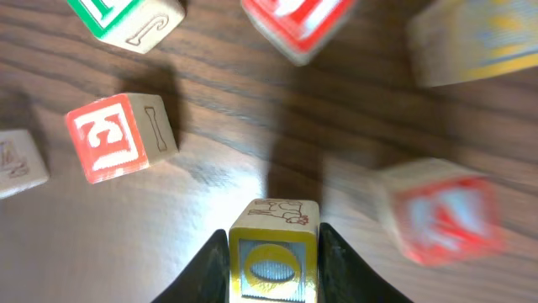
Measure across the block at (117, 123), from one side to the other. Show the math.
Real size: about 3.0 cm
Opposite edges: (109, 98), (133, 171)
Apparent size = sqrt((133 - 109)^2 + (171 - 98)^2) = 77 px
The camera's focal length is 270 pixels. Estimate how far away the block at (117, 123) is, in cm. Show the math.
Depth = focal length * real size / apparent size = 270 * 3.0 / 77 = 10.5 cm
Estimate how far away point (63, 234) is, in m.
0.156
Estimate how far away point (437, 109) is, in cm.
12.0
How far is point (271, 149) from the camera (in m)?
0.133
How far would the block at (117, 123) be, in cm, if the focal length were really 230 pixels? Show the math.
Depth = focal length * real size / apparent size = 230 * 3.0 / 77 = 9.0 cm
